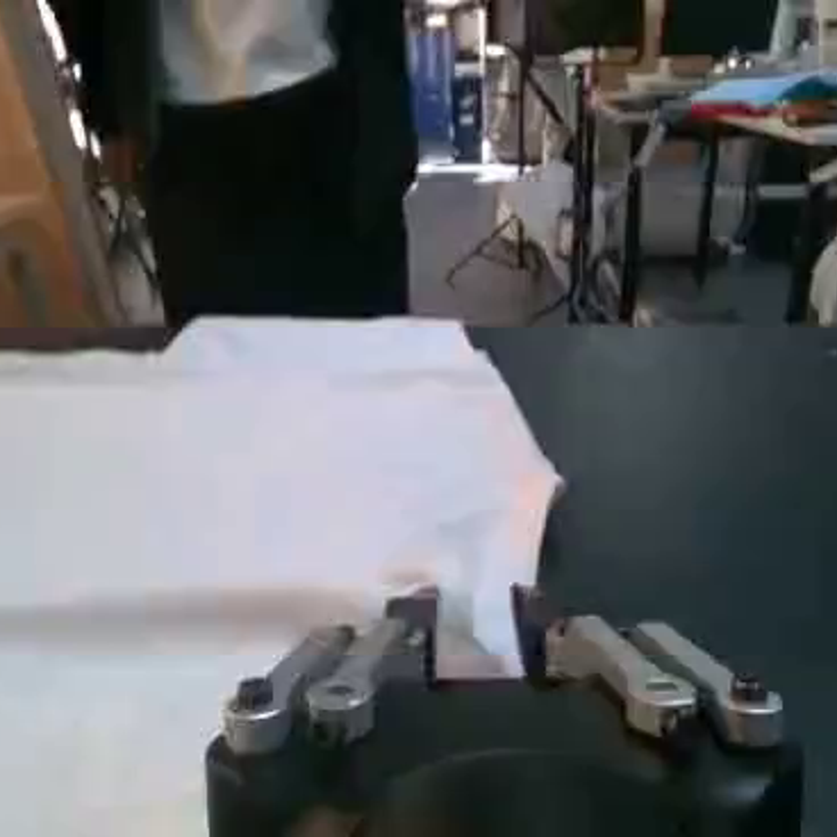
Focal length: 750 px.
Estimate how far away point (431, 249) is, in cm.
392.3
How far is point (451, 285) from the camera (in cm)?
336.5
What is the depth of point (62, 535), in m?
0.312
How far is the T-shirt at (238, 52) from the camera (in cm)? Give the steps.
True span: about 19.8 cm
Edges: (162, 52), (333, 52)
Apparent span = 333 - 162 = 171 px
Depth = focal length * true span / apparent span = 750 * 19.8 / 171 = 86.8 cm
